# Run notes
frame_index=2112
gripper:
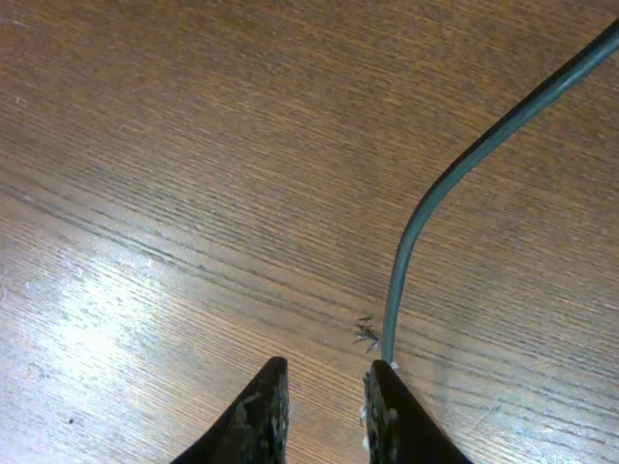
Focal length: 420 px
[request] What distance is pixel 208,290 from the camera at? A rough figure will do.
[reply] About 20 cm.
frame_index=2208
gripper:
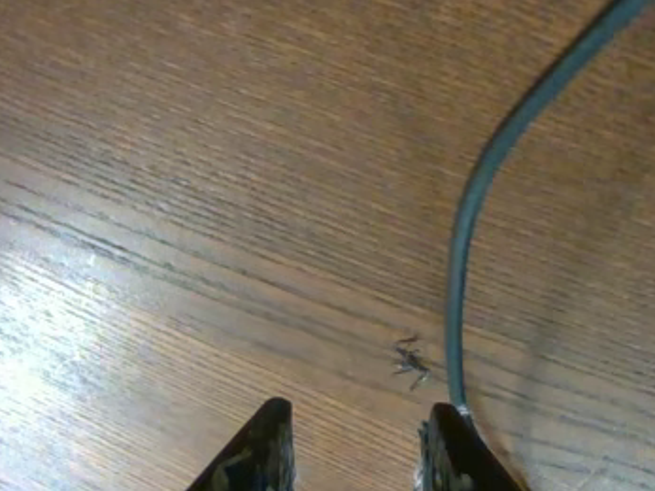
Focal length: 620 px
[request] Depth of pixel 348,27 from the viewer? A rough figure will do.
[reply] About 16 cm.
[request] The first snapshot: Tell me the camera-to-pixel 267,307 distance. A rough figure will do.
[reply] About 19 cm.
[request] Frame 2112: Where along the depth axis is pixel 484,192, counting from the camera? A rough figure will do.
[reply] About 15 cm.
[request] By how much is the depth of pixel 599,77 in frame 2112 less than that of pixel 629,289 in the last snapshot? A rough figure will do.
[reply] 2 cm.
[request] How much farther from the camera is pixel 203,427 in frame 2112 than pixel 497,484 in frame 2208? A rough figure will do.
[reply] 15 cm.
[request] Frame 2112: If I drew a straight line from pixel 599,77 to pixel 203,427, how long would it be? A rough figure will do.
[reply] About 23 cm.
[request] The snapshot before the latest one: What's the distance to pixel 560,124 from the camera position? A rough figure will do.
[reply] About 14 cm.
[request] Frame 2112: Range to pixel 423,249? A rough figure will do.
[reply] About 17 cm.
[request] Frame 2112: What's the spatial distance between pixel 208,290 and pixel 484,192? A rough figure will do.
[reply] About 13 cm.
